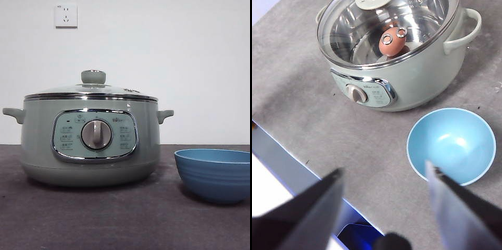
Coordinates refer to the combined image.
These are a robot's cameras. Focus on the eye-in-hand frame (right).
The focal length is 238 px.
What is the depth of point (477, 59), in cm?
45.3
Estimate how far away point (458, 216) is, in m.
0.094
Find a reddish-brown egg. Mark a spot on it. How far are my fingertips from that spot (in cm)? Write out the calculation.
Where the fingertips would meet: at (387, 172), depth ≈ 13.4 cm
Reddish-brown egg: at (391, 43), depth ≈ 42.6 cm
Ahead = object depth - fingertip depth = 42.6 - 13.4 = 29.2 cm
Right of the fingertips ≈ 0.6 cm
Down from the fingertips ≈ -17.3 cm
Total distance = √(ahead² + right² + down²) = √(29.2² + 0.6² + (-17.3)²) = 33.9 cm
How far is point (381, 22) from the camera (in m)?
0.474
